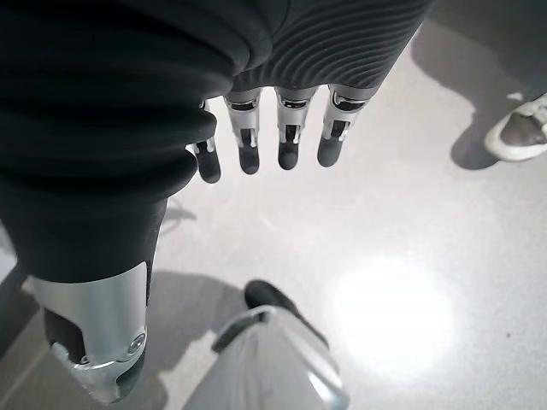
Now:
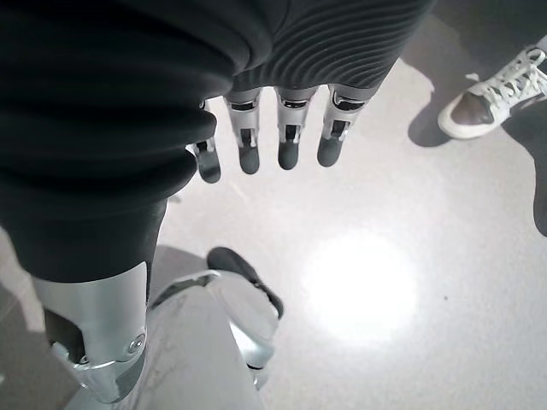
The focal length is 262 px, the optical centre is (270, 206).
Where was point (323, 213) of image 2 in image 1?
[364, 242]
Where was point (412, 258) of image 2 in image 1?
[467, 290]
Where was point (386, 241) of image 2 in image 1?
[436, 272]
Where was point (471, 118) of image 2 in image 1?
[522, 139]
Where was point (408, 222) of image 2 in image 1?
[459, 251]
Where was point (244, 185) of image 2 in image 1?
[281, 214]
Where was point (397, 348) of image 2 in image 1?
[457, 394]
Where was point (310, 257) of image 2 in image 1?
[353, 290]
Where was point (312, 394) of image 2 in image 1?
out of view
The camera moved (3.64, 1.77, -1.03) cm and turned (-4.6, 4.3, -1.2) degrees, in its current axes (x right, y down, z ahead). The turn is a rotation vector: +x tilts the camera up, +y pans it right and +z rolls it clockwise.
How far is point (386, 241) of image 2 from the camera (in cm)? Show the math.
Same point in image 1: (436, 272)
Lens distortion: small
With the camera's turn undone = (436, 272) rotated by (4.6, -4.3, 1.2) degrees = (406, 251)
Disparity in x = 406 − 386 = 20 px
Pixels from centre = 406 − 270 = 136 px
Depth = (focal length × move right − pixels from centre × move ahead) / disparity = (262 × 3.64 − 136 × (-1.03)) / 20 = (953.68 − (-140.08)) / 20 = 1093.76 / 20 = 54.7 cm
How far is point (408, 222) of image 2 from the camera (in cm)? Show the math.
Same point in image 1: (459, 251)
Lens distortion: small
With the camera's turn undone = (459, 251) rotated by (4.6, -4.3, 1.2) degrees = (428, 231)
Disparity in x = 428 − 408 = 20 px
Pixels from centre = 428 − 270 = 158 px
Depth = (focal length × move right − pixels from centre × move ahead) / disparity = (262 × 3.64 − 158 × (-1.03)) / 20 = (953.68 − (-162.74)) / 20 = 1116.42 / 20 = 55.8 cm
